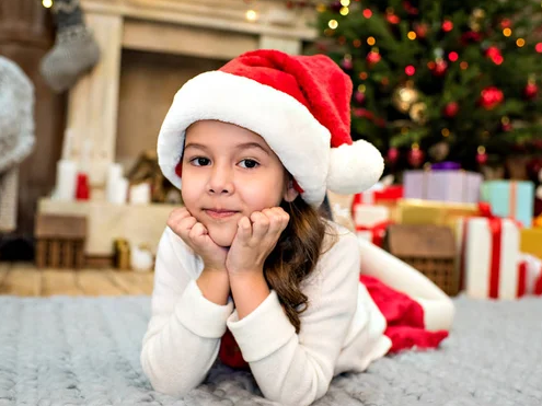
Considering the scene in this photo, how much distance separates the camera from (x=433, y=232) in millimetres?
1879

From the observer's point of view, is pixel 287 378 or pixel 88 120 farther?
pixel 88 120

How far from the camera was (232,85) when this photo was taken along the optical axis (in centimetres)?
65

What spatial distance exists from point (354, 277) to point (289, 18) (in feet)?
7.33

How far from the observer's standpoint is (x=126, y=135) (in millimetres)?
2875

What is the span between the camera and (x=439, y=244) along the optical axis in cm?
188

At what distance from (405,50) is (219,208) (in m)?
1.84

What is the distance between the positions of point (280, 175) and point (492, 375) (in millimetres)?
511

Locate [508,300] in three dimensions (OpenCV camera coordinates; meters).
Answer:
(0.76, 0.31, 1.80)

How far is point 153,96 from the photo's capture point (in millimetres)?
2896

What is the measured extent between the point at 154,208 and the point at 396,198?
1038 millimetres

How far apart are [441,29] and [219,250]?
204cm

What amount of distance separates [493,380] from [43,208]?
1.90m

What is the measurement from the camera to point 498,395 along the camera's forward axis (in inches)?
31.4

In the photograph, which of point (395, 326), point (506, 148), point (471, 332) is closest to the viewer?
point (395, 326)

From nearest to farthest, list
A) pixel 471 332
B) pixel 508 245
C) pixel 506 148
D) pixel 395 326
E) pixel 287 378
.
pixel 287 378 < pixel 395 326 < pixel 471 332 < pixel 508 245 < pixel 506 148

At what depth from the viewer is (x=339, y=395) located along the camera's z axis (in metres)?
0.76

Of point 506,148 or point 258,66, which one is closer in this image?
point 258,66

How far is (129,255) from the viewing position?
2337 millimetres

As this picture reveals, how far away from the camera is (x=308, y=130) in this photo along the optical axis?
2.22 ft

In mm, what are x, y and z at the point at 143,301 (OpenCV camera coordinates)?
(-340, 264, 1490)

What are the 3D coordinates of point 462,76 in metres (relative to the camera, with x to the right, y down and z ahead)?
(0.77, -0.51, 2.27)

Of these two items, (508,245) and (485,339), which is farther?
(508,245)
